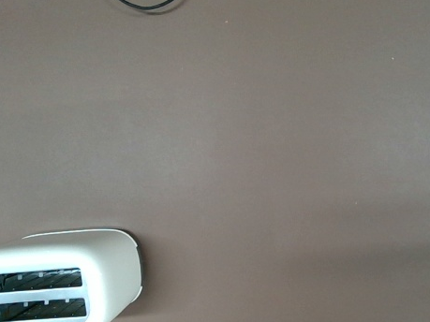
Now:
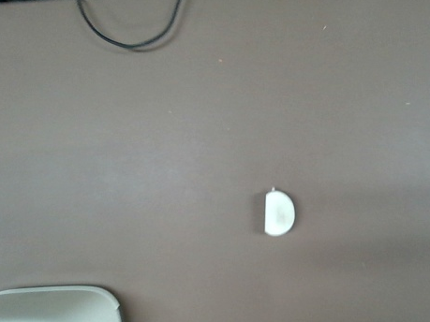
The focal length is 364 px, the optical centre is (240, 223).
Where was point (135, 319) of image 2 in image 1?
[152, 258]
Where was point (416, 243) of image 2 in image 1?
[402, 183]
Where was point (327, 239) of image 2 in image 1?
[323, 181]
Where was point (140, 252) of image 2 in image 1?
[156, 196]
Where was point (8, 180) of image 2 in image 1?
[34, 133]
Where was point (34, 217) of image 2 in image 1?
[58, 167]
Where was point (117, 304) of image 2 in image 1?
[136, 244]
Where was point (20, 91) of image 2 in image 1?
[44, 51]
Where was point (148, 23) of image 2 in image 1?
out of view
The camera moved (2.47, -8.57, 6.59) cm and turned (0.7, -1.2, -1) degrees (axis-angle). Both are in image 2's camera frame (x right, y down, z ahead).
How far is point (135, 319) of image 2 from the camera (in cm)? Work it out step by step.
Same point in image 1: (152, 258)
Lens distortion: small
Without the rotation = (152, 258) rotated by (-0.7, 1.2, 1) degrees = (159, 261)
Disparity in y = 261 − 319 = -58 px
Pixels from centre = 261 − 223 = 38 px
Depth = (focal length × move down − pixels from centre × move ahead) / disparity = (364 × (-8.57) − 38 × 6.59) / (-58) = (-3119.48 − 250.42) / (-58) = -3369.9 / (-58) = 58.1 cm
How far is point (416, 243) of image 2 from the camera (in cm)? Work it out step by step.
Same point in image 1: (402, 183)
Lens distortion: small
Without the rotation = (402, 183) rotated by (-0.7, 1.2, 1) degrees = (412, 190)
Disparity in y = 190 − 243 = -53 px
Pixels from centre = 190 − 223 = -33 px
Depth = (focal length × move down − pixels from centre × move ahead) / disparity = (364 × (-8.57) − (-33) × 6.59) / (-53) = (-3119.48 − (-217.47)) / (-53) = -2902.01 / (-53) = 54.8 cm
